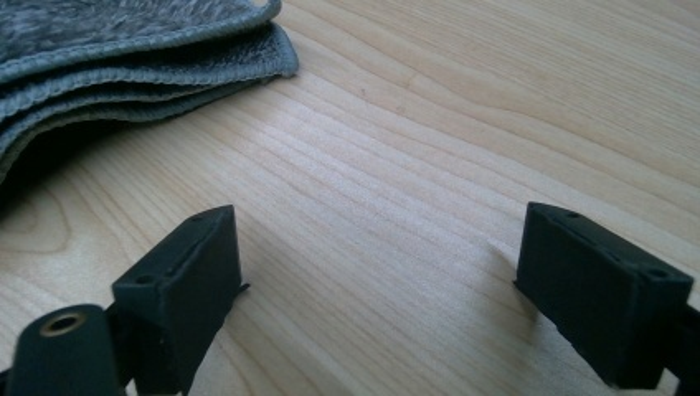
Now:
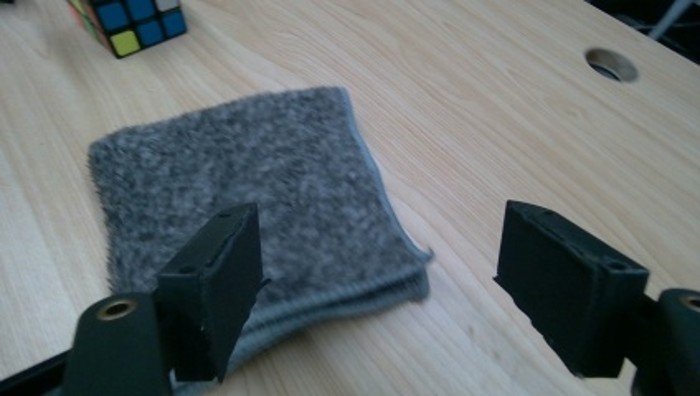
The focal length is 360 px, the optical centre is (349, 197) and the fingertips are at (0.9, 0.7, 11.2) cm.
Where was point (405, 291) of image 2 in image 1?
[262, 63]
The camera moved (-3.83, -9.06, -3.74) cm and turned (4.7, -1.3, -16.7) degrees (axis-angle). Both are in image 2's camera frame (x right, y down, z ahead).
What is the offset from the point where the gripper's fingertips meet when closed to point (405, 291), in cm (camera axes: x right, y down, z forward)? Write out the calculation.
In image 1: (262, 63)
Lens distortion: small
Without the rotation = (262, 63) rotated by (-4.7, 1.3, 16.7) degrees = (309, 78)
Shift in y = 78 - 291 = -213 px
Pixels from centre = 78 - 197 = -119 px
Depth = (focal length · move down - pixels from centre · move ahead) / shift = (360 · (-9.06) - (-119) · (-3.74)) / (-213) = (-3261.6 - 445.06) / (-213) = -3706.66 / (-213) = 17.4 cm
Right of the camera = (x - centre x) · depth / focal length = (405 - 349) · 17.4 / 360 = 2.7 cm
Down from the camera = (y - centre y) · depth / focal length = (291 - 197) · 17.4 / 360 = 4.5 cm
Offset = (right, down, depth) - fingertips = (2.7, 4.5, 17.4) - (0.9, 0.7, 11.2) = (1.8, 3.8, 6.2) cm
Is that point where the fingertips would close? no
